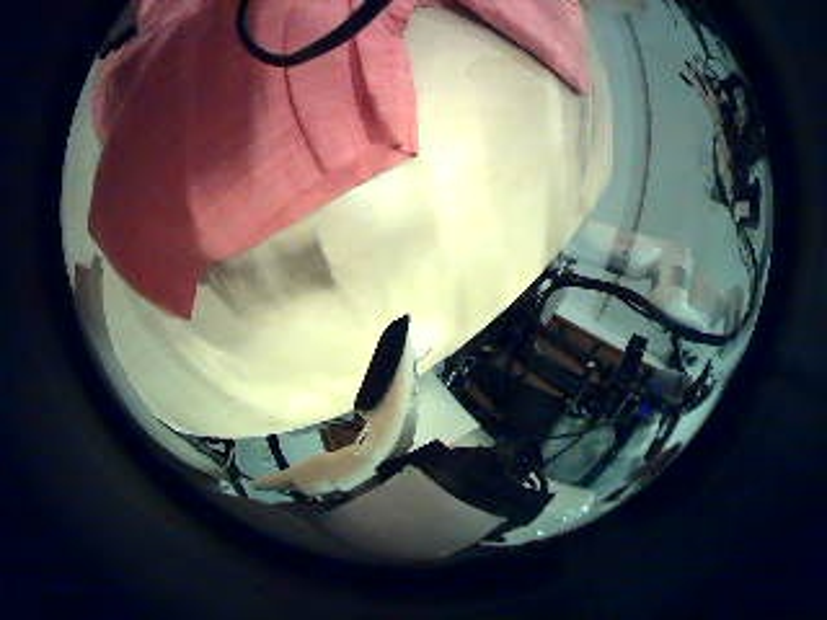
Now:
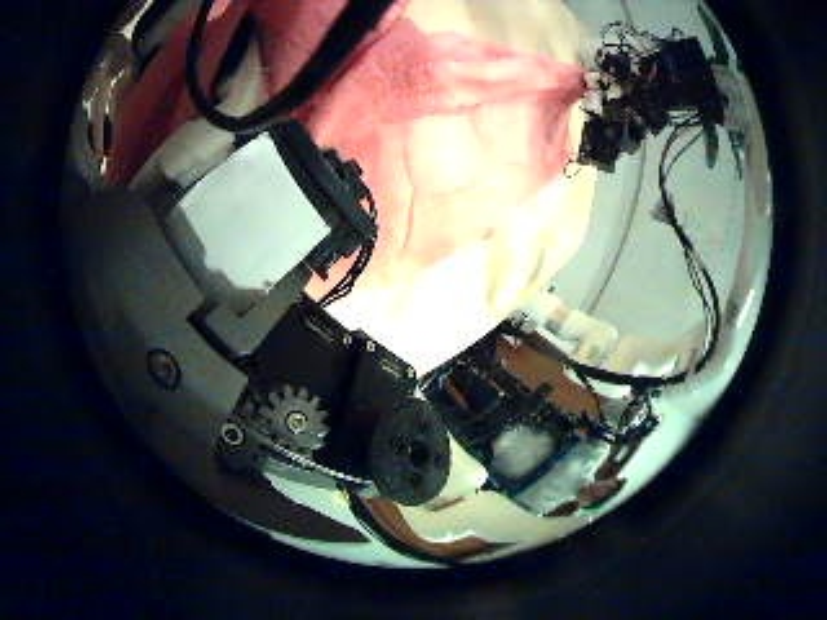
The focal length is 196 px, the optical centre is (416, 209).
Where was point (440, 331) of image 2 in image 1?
[484, 225]
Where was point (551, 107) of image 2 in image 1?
out of view
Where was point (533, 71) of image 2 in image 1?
out of view
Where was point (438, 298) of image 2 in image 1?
[472, 99]
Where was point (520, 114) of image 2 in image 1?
out of view
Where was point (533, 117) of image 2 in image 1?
out of view
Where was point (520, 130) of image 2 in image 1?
out of view
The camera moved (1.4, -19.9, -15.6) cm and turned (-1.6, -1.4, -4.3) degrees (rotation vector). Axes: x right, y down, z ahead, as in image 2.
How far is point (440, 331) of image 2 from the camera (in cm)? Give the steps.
Match in image 1: (484, 225)
Lens distortion: too large to triangulate
Depth ≈ 30.2 cm
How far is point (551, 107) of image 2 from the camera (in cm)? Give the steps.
Match in image 1: out of view, so can't triangulate
Depth ≈ 27.1 cm
